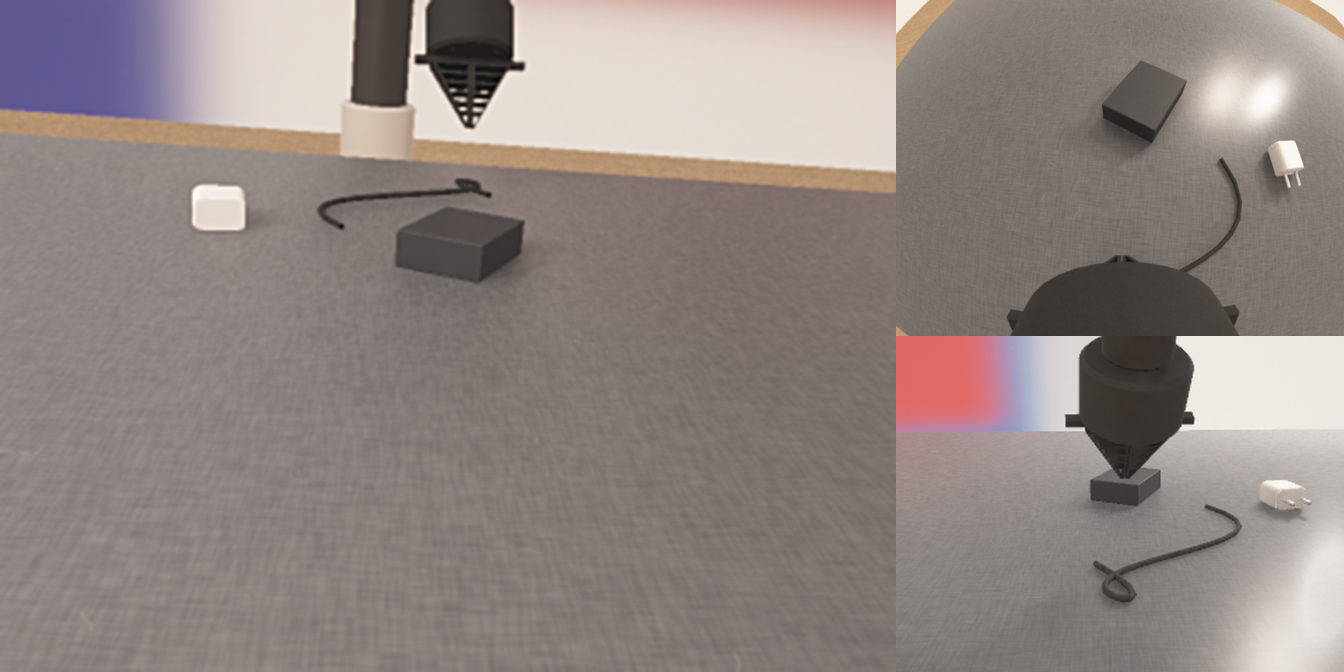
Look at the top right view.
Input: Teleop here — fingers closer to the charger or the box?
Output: box
